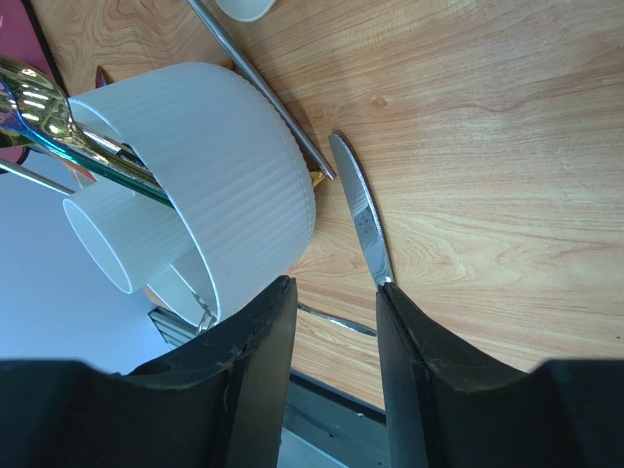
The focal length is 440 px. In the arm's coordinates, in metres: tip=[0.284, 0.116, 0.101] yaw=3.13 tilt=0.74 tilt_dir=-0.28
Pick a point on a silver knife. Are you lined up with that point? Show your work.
Silver knife: at (362, 215)
Where the gripper would land, going straight down: (464, 175)
Gap right in the picture ≈ -0.055 m
Gap up in the picture ≈ -0.050 m
Picture right, in the arm's axes = (cos(yaw), sin(yaw)) = (cos(3.13), sin(3.13)) = (-1.000, 0.012)
Picture up, in the arm's axes = (-sin(yaw), cos(yaw)) = (-0.012, -1.000)
Move = gap right × picture right + gap up × picture up = -0.055 × (-1.000, 0.012) + (-0.050) × (-0.012, -1.000) = (0.056, 0.049) m
New position = tip + move = (0.284, 0.116) + (0.056, 0.049) = (0.340, 0.165) m
Distance to move = √(0.056² + 0.049²) = 0.074 m
Lined up (within 0.02 m)? 0.074 ≥ 0.02, so no
